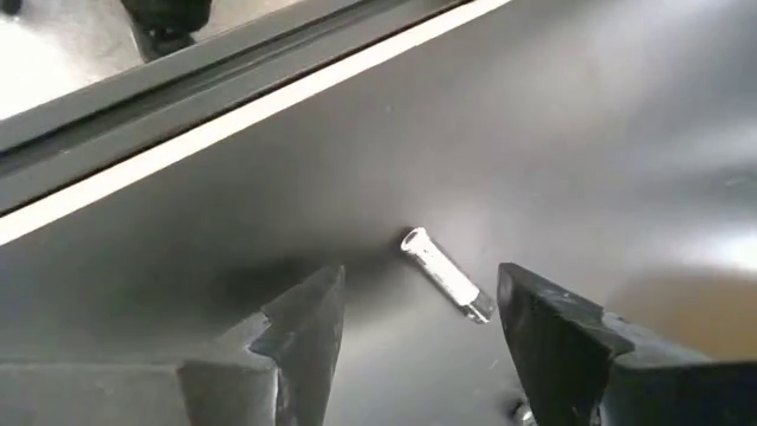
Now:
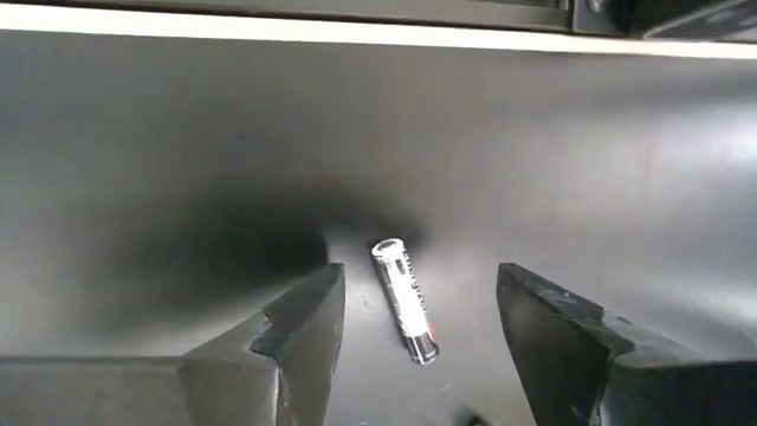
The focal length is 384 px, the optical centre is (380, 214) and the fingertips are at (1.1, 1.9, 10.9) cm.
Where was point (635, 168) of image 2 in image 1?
[586, 79]
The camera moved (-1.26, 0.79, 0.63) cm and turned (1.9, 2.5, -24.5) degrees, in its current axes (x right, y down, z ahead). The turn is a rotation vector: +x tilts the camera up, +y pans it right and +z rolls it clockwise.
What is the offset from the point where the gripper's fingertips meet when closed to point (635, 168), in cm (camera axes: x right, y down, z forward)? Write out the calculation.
Same point in image 1: (586, 79)
Lens distortion: small
With the camera's turn undone = (586, 79) rotated by (-1.9, -2.5, 24.5) degrees = (597, 186)
Shift in x = 597 − 635 = -38 px
Pixels from centre = 597 − 380 = 217 px
Depth = (focal length × move right − pixels from centre × move ahead) ÷ shift = (384 × (-1.26) − 217 × 0.63) ÷ (-38) = (-483.84 − 136.71) ÷ (-38) = -620.55 ÷ (-38) = 16.3 cm
Right of the camera ≈ 11.0 cm
Down from the camera ≈ -2.0 cm
Offset = (right, down, depth) − fingertips = (11.0, -2.0, 16.3) − (1.1, 1.9, 10.9) = (9.9, -3.9, 5.4) cm
Would closing now pinch that exact spot? no
